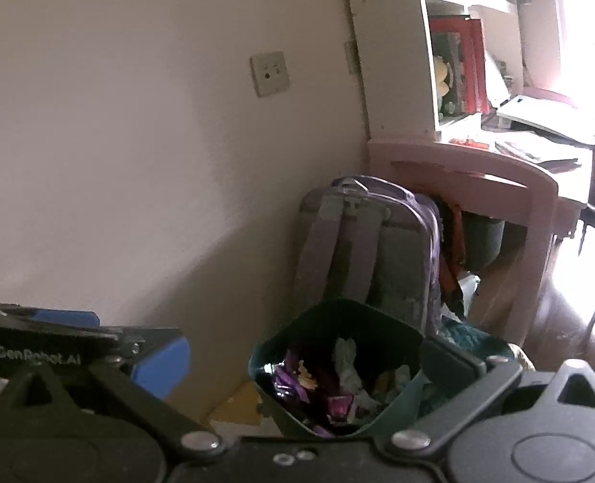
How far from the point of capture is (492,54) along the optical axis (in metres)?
1.32

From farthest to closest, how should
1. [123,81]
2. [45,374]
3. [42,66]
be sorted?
[123,81] > [42,66] > [45,374]

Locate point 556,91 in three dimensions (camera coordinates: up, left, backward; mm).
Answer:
(743, -1235, -1276)

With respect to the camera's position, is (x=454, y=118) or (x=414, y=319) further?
(x=454, y=118)

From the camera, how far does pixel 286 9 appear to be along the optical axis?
636 millimetres

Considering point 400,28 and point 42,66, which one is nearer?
point 42,66

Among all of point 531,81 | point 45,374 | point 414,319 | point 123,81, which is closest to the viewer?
point 45,374

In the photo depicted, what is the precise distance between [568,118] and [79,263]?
1530 mm

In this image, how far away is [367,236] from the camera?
63.5 cm

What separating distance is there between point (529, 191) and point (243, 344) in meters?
0.71

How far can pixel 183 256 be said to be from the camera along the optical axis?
632 millimetres

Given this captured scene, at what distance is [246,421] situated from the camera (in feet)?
2.32

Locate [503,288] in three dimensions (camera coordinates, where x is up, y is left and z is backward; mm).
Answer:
(-198, -906, -1381)

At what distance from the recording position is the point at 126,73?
473 millimetres

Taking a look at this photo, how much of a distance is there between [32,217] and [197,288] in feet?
1.12

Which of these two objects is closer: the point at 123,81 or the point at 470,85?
the point at 123,81

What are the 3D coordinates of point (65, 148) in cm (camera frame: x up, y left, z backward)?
(14.1, 34.6, -44.0)

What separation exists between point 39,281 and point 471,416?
0.58 meters

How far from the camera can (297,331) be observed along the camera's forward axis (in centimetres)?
56.5

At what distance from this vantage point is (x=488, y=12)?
1.20m

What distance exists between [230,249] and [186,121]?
26.4 centimetres

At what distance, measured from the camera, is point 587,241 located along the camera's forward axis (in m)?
1.39

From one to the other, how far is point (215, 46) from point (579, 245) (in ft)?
6.09
